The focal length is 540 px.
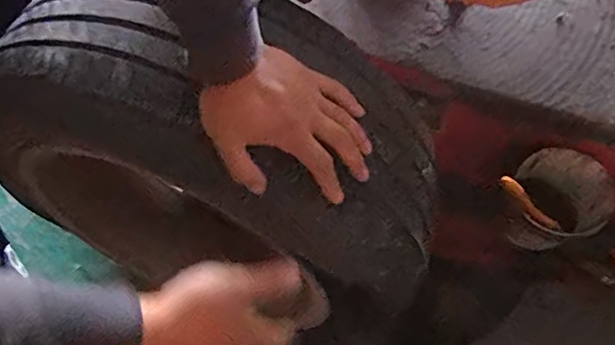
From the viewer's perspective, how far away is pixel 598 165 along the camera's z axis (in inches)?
28.75

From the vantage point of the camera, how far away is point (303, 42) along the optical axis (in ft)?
1.844

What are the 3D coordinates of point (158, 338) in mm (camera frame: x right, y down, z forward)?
(-109, 121, 380)

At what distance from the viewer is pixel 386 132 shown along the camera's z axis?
575mm

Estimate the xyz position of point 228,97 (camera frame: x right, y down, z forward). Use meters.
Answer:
(-0.069, -0.064, 0.471)

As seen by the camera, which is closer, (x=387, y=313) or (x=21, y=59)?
(x=21, y=59)

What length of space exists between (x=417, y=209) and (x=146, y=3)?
361mm

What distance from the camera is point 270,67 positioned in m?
0.486

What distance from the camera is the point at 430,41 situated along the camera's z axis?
2.426 ft

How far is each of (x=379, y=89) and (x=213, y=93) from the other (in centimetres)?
19.2

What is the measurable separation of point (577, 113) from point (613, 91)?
0.252 feet

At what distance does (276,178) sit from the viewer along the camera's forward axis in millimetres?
532

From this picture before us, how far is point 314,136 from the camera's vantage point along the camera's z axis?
0.491 meters

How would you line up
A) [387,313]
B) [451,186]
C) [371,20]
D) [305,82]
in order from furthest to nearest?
[451,186] > [371,20] > [387,313] > [305,82]

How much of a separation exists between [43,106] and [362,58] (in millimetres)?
335

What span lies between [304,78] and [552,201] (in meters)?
0.446

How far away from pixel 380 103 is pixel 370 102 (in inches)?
0.49

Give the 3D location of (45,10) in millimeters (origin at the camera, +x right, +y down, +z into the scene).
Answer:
(-286, -175, 590)

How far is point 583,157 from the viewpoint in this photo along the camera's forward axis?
731mm

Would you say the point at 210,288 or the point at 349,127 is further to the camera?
the point at 349,127

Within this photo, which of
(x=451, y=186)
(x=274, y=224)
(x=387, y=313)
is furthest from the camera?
(x=451, y=186)

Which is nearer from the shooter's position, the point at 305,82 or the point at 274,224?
the point at 305,82

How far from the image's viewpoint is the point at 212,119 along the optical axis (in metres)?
0.477
